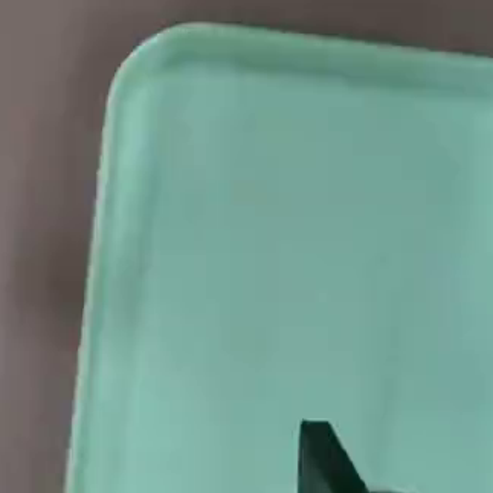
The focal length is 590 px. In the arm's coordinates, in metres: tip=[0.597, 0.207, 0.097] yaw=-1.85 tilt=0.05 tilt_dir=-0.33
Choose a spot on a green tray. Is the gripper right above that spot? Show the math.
Green tray: at (376, 240)
Going straight down, the gripper lands at: (142, 344)
Offset right in the image ≈ 0.095 m
Offset up in the image ≈ 0.044 m
Image right, in the arm's axes = (cos(yaw), sin(yaw)) = (cos(-1.85), sin(-1.85)) = (-0.276, -0.961)
Image up, in the arm's axes = (-sin(yaw), cos(yaw)) = (0.961, -0.276)
Move = offset right × image right + offset up × image up = 0.095 × (-0.276, -0.961) + 0.044 × (0.961, -0.276) = (0.016, -0.103) m
Goal = tip + move = (0.597, 0.207) + (0.016, -0.103) = (0.613, 0.104) m
Length of the move = √(0.016² + (-0.103)²) = 0.104 m
Lined up (within 0.02 m)? 0.104 ≥ 0.02, so no
